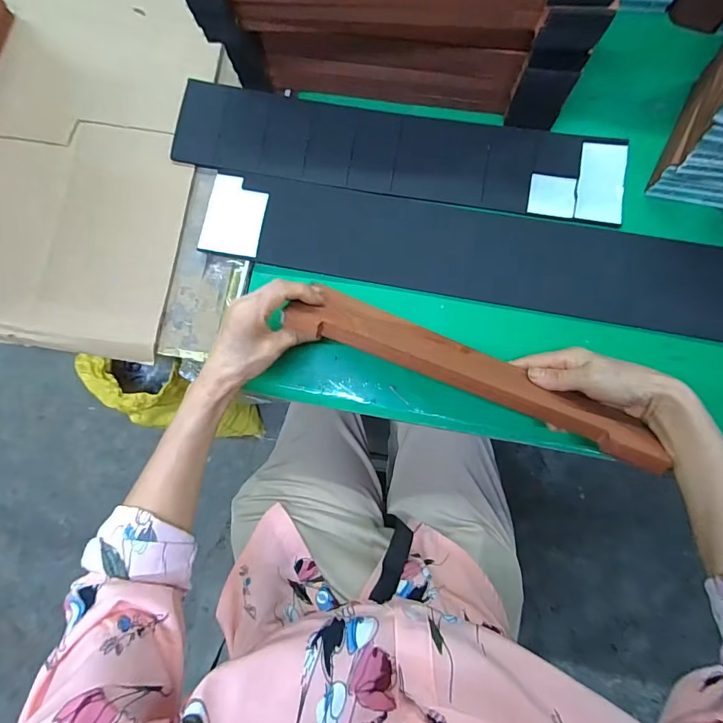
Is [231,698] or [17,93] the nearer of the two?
[231,698]

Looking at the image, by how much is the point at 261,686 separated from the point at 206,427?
197 millimetres

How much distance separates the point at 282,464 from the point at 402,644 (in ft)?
1.198

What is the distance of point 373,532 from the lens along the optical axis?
48.8 centimetres

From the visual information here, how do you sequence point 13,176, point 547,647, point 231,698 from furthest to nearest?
point 547,647
point 13,176
point 231,698

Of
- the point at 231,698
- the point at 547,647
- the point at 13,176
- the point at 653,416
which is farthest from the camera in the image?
the point at 547,647

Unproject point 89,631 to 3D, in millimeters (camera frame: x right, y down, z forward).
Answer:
(-176, 174, 264)

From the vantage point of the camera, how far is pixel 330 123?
1.504 ft

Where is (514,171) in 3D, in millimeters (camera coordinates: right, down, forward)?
(165, -205, 441)

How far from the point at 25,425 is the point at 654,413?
139.5 centimetres

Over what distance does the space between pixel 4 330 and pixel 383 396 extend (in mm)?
409

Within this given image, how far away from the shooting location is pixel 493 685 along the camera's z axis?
0.723ft

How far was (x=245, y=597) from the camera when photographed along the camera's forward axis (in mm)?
468

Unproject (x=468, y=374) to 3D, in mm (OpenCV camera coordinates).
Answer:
(93, 12, 357)

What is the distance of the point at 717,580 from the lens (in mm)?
304

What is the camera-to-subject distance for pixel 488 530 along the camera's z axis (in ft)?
1.581

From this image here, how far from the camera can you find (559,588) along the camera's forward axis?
101.4cm

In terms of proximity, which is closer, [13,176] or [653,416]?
[653,416]

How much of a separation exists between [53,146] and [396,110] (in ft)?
1.269

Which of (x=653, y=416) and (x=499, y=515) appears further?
(x=499, y=515)

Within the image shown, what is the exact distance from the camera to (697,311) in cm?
45.6

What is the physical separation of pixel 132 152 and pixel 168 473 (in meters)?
0.365

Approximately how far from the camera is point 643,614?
1.003 m
